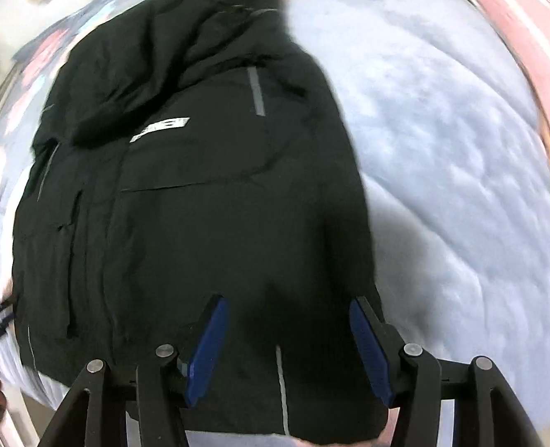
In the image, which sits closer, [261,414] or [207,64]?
[261,414]

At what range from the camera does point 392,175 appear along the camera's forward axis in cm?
18.8

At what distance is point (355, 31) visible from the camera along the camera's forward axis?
0.753 ft

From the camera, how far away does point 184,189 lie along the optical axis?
0.661 feet

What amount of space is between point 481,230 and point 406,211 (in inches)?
2.82

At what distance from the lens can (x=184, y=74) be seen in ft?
0.804

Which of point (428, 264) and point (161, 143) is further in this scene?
point (161, 143)

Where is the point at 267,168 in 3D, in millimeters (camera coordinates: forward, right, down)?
(196, -6, -42)

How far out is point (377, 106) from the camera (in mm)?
200

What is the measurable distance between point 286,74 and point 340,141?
3.63 inches

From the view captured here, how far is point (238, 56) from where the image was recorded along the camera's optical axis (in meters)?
0.234

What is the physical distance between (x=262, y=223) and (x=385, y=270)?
0.321ft

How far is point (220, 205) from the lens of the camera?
0.193 meters

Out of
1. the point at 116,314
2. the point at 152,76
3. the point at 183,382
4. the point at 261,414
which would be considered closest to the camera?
the point at 183,382

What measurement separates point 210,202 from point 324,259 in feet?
0.317

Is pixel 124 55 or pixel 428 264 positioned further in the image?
pixel 124 55

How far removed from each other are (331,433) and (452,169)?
227 mm

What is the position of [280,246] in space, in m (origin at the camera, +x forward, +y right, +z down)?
(0.177, 0.004, 0.016)

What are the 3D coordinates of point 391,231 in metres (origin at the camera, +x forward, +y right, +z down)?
(0.180, 0.088, 0.006)

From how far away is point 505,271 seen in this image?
0.482 feet

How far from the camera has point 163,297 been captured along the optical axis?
18.0 cm

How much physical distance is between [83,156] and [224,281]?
0.258 m

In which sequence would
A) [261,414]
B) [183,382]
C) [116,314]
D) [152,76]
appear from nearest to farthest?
[183,382] < [261,414] < [116,314] < [152,76]
